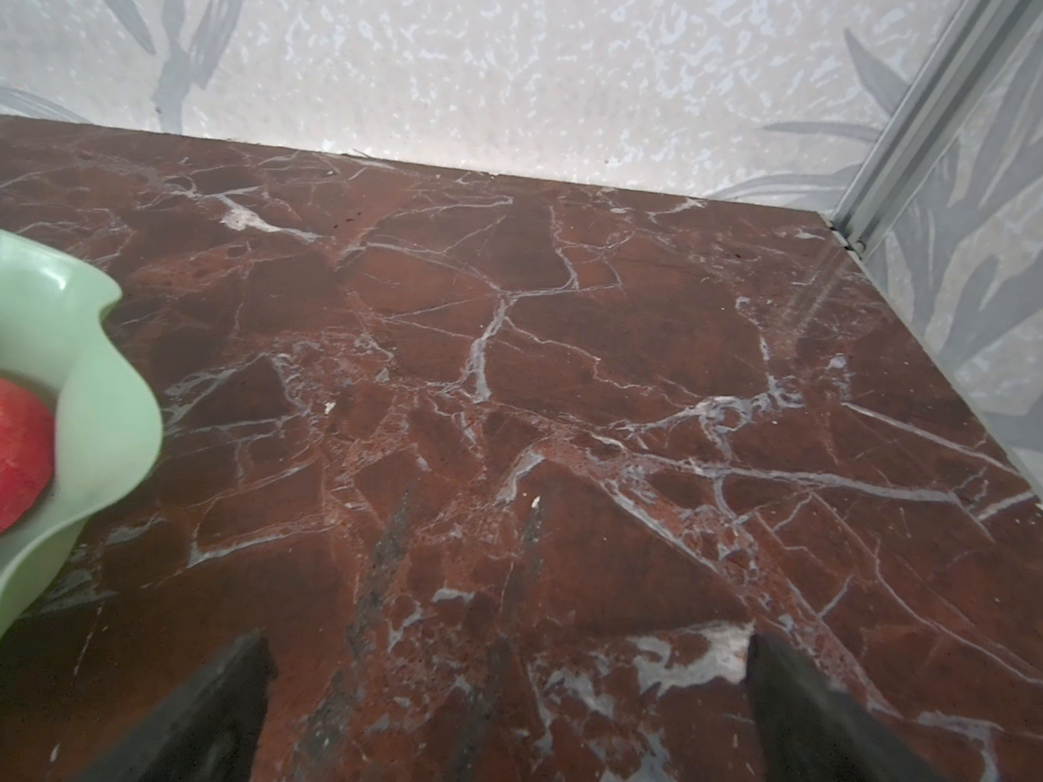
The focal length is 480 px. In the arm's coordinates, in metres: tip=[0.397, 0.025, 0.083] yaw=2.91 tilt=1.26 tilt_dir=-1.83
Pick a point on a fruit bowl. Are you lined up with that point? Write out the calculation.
Fruit bowl: at (12, 297)
Spot straight below the gripper: (473, 743)
Offset right in the image ≈ -0.171 m
Offset up in the image ≈ 0.113 m
Image right, in the arm's axes = (cos(yaw), sin(yaw)) = (cos(2.91), sin(2.91)) = (-0.973, 0.230)
Image up, in the arm's axes = (-sin(yaw), cos(yaw)) = (-0.230, -0.973)
Move = offset right * image right + offset up * image up = -0.171 * (-0.973, 0.230) + 0.113 * (-0.230, -0.973) = (0.140, -0.149) m
Goal = tip + move = (0.397, 0.025) + (0.140, -0.149) = (0.537, -0.124) m
Length of the move = sqrt(0.140^2 + (-0.149)^2) = 0.204 m
Lined up (within 0.02 m)? 0.204 >= 0.02, so no
